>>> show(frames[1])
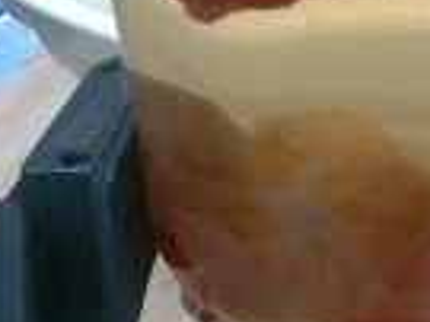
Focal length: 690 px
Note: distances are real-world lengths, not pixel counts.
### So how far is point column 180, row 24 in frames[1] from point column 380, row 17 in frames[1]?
0.8 inches

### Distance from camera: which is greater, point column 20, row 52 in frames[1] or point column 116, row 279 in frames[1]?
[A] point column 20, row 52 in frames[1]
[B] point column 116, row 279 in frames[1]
A

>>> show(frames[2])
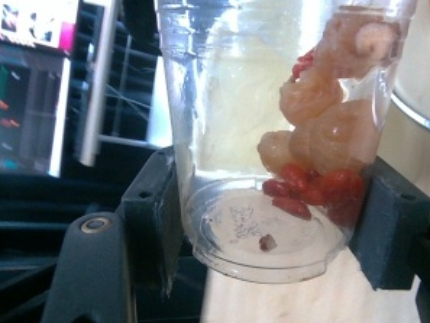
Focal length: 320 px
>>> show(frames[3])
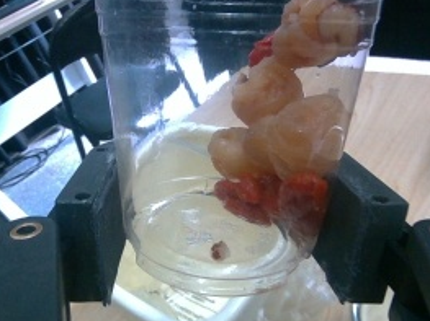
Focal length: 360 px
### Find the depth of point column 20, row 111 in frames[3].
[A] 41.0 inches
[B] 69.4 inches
B

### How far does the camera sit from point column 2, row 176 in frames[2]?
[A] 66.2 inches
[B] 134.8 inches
A

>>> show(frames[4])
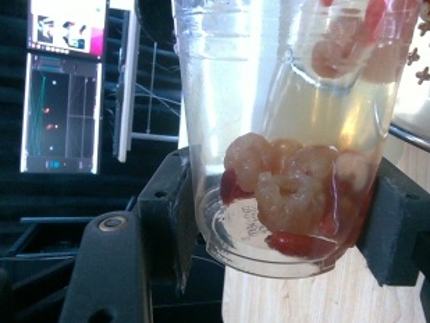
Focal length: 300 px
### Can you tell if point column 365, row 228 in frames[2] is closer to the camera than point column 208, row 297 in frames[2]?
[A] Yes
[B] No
A

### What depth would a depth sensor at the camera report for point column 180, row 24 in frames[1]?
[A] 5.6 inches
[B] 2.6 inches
B

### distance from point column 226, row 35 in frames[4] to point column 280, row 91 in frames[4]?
0.6 inches

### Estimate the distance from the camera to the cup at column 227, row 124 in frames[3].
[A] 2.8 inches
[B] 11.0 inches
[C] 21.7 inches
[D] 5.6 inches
A

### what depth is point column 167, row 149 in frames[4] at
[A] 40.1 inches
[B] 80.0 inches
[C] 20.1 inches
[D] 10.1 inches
B

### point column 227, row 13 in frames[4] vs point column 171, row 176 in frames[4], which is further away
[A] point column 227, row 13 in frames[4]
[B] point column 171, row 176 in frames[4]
B

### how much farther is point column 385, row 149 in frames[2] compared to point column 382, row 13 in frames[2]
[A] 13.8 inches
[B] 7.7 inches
B

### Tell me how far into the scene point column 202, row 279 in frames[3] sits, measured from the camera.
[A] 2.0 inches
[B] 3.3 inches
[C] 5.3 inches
B

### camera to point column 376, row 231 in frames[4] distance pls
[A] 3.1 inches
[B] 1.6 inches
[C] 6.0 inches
A

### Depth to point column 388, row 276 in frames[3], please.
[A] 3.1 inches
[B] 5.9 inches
A

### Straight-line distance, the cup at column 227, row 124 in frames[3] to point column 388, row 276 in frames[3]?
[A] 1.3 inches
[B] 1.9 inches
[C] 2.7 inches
B

